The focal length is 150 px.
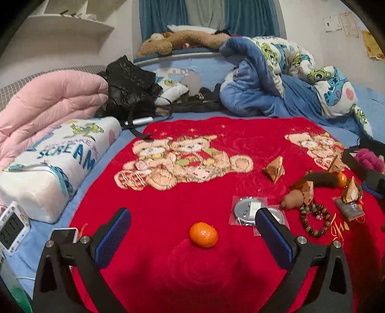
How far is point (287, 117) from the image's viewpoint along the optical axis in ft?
2.268

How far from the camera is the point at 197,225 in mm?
182

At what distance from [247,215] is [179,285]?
141 mm

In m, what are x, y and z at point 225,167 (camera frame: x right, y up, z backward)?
(0.078, -0.006, -0.348)

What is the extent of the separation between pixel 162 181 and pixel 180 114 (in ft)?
2.294

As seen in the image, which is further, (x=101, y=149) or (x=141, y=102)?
(x=141, y=102)

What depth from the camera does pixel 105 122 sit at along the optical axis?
0.550m

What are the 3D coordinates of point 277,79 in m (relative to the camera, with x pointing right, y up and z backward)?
(0.516, 0.519, -0.672)

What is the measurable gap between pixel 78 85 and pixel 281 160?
41.16 inches

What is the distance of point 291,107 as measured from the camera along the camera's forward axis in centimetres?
70.3

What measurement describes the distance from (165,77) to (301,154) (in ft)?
3.984

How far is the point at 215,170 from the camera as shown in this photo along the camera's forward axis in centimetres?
33.5

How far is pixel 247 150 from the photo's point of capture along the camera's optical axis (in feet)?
1.364

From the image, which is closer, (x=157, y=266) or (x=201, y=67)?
(x=157, y=266)

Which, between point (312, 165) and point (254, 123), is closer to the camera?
point (312, 165)

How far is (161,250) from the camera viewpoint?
0.175 meters

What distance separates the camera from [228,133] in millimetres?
549
